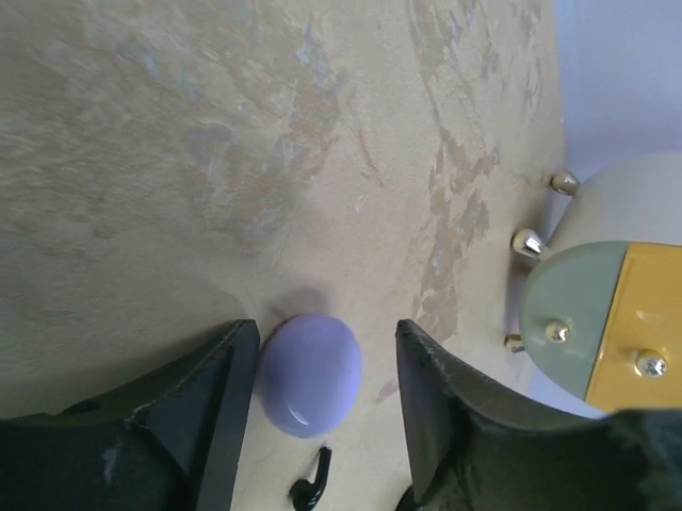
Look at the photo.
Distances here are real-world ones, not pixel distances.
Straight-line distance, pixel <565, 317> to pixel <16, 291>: 16.4 in.
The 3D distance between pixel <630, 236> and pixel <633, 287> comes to 1.7 in.
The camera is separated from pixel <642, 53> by 14.5 in.
